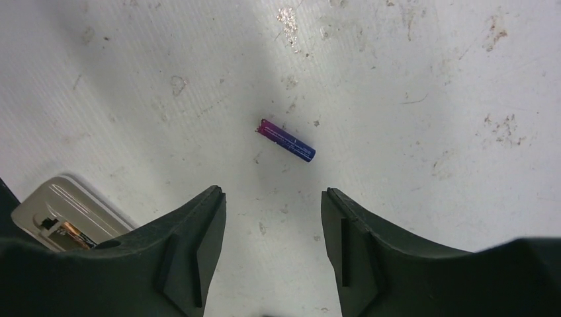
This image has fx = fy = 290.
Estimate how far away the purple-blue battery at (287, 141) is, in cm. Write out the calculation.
Actual span ≈ 4.2 cm
Edges: (260, 125), (313, 157)
Span in pixels = sqrt((313 - 260)^2 + (157 - 125)^2) = 62 px
Depth = focal length * actual span / span in pixels = 290 * 4.2 / 62 = 19.6 cm
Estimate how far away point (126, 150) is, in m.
0.20
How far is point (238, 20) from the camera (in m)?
0.17
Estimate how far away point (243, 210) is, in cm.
21.9
